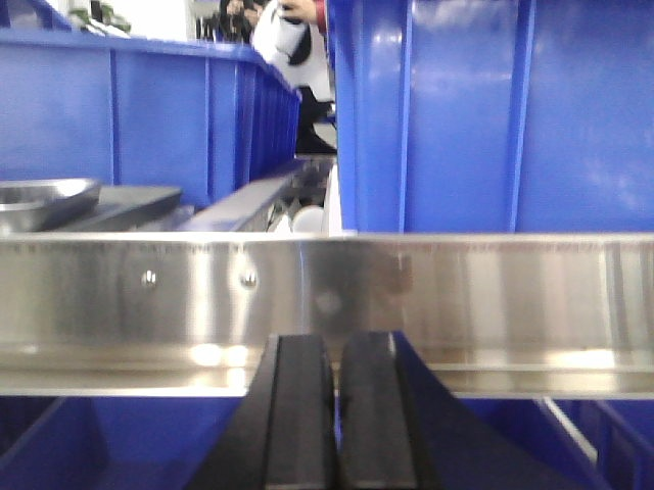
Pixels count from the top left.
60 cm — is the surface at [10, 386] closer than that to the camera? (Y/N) Y
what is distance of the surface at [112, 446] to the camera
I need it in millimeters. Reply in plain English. Looking through the camera, the surface at [112, 446] is about 881 mm away.
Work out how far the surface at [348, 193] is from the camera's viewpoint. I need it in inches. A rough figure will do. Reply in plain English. The surface at [348, 193] is at a depth of 13 in.
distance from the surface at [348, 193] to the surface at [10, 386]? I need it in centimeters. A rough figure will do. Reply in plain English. The segment joining the surface at [348, 193] and the surface at [10, 386] has a length of 22 cm.
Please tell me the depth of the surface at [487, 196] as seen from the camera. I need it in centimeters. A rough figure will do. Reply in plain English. The surface at [487, 196] is at a depth of 29 cm.
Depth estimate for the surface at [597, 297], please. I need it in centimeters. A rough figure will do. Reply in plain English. The depth of the surface at [597, 297] is 28 cm.
